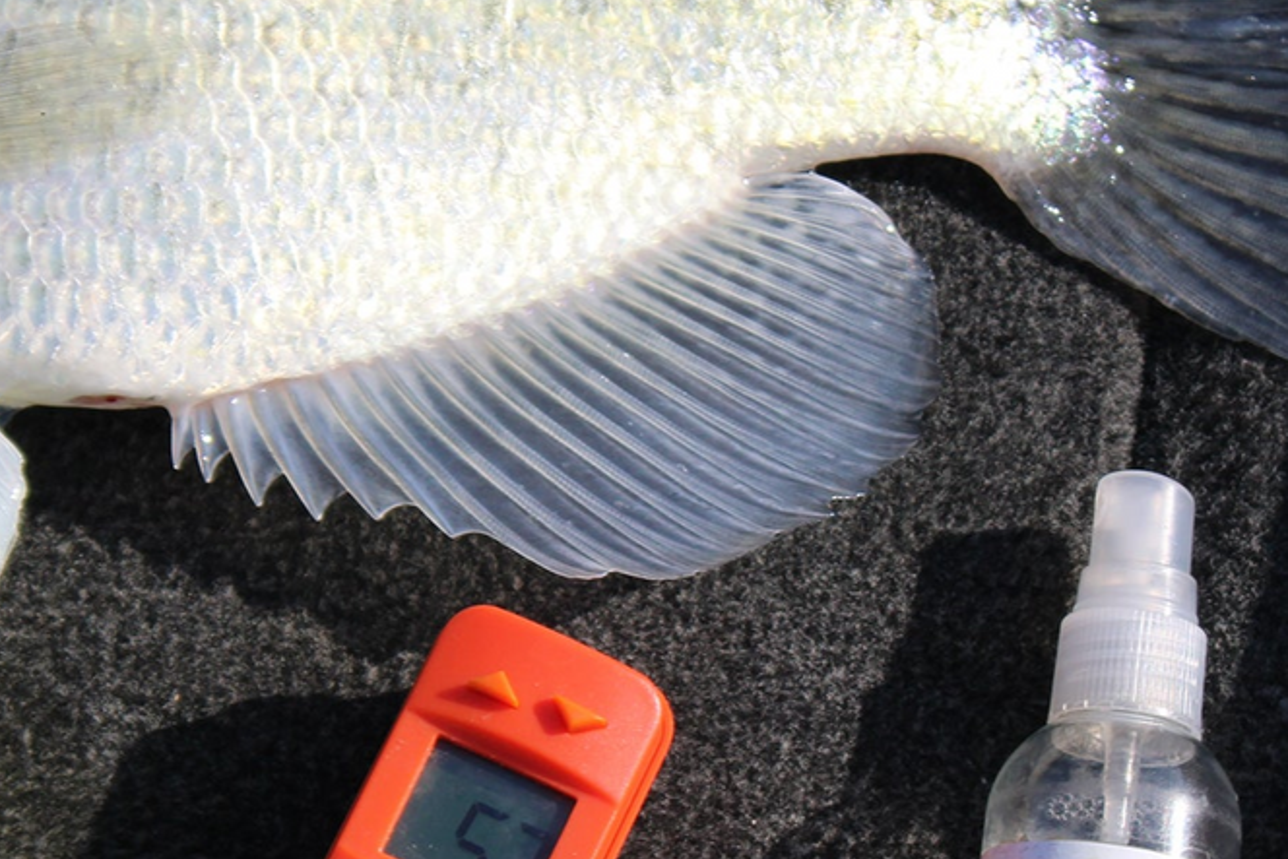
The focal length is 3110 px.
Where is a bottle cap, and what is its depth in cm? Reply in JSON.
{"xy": [1135, 607], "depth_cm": 39.5}
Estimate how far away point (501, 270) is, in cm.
41.5
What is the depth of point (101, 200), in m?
0.41
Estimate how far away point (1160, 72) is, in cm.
42.0
